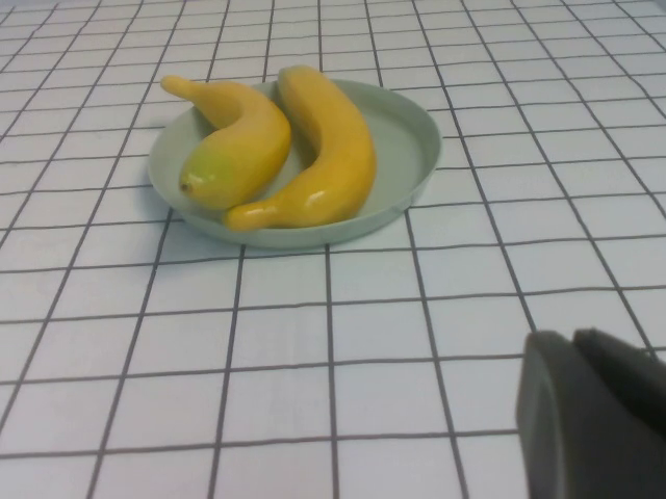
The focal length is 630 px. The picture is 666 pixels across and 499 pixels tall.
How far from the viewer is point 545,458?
4.07 inches

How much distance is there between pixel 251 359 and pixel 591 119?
340 millimetres

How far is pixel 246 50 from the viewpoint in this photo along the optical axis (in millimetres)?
664

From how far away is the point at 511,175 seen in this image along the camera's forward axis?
0.44 meters

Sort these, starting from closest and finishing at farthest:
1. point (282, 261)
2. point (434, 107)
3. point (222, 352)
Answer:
point (222, 352) → point (282, 261) → point (434, 107)

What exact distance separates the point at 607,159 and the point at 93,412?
368mm

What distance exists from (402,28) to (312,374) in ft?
1.61

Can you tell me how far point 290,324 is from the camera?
338mm

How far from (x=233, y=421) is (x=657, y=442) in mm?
235

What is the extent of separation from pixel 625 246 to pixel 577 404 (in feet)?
1.04

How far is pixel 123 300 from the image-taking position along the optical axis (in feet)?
1.19

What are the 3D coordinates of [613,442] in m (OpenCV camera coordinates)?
(0.034, 0.022, 0.078)

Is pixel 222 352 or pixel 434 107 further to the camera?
pixel 434 107

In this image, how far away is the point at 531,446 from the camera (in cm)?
11.5

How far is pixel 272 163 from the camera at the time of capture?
396 mm

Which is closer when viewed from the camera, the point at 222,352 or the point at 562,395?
the point at 562,395

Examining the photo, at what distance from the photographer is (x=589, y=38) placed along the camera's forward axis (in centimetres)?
62.5

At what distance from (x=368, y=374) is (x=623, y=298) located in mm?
144

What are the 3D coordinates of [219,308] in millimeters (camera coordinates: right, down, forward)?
(-63, 25, 353)

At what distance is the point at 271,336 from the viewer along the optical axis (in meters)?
0.33

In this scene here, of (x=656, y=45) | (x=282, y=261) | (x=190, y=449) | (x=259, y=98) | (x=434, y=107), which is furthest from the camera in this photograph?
(x=656, y=45)

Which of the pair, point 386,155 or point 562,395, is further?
point 386,155

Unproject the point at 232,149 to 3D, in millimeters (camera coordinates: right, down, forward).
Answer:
(-58, -67, 372)
